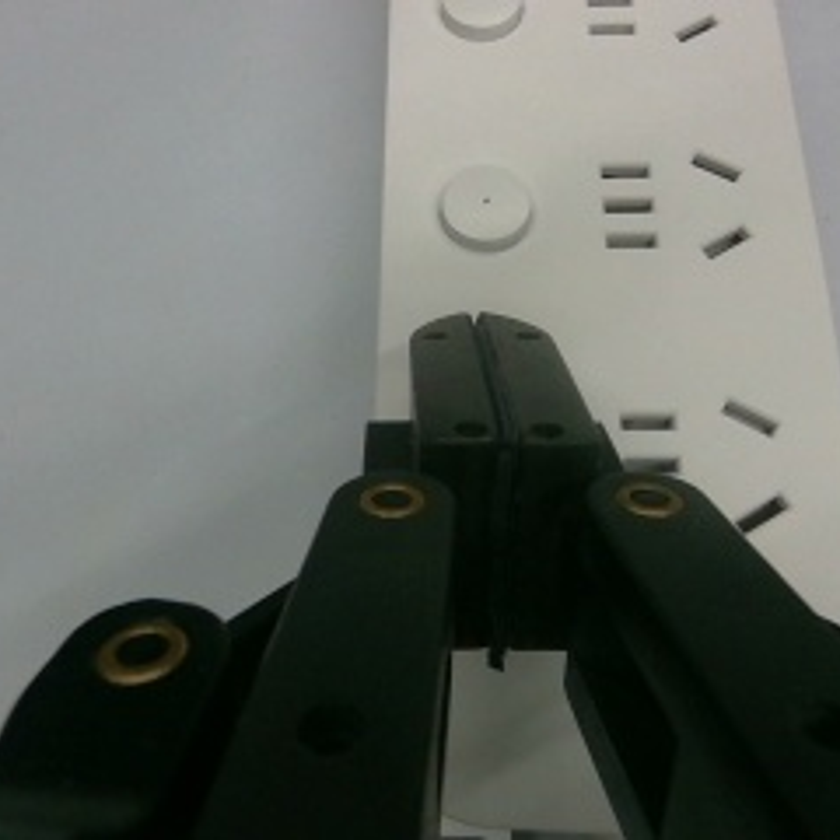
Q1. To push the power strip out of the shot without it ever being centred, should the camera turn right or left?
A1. left

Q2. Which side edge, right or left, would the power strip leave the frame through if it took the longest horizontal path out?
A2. left

